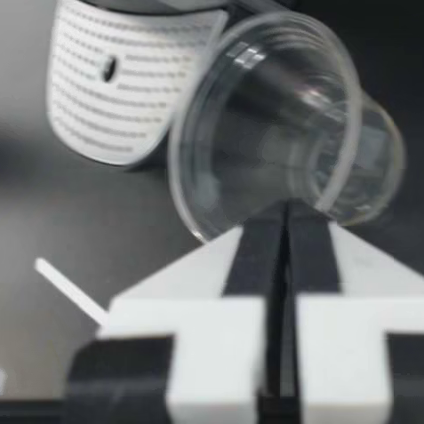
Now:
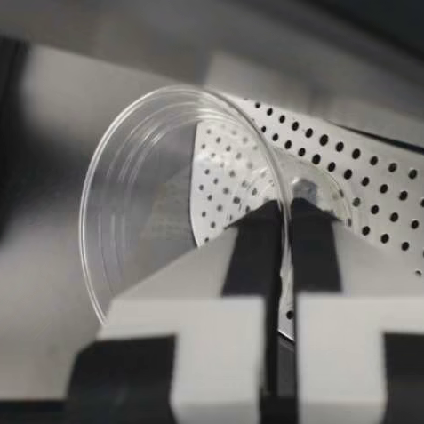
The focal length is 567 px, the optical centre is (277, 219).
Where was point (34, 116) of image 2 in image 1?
out of view
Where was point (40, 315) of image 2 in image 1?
out of view
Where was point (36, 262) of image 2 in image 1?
out of view
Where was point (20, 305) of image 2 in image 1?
out of view
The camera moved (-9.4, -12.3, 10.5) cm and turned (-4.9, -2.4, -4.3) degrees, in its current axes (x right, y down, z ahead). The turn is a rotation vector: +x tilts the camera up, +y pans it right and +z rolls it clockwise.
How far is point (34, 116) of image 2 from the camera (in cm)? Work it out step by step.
Match in image 1: out of view, so can't triangulate
Depth ≈ 49.1 cm
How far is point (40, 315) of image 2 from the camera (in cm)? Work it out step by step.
Match in image 1: out of view, so can't triangulate
Depth ≈ 43.9 cm
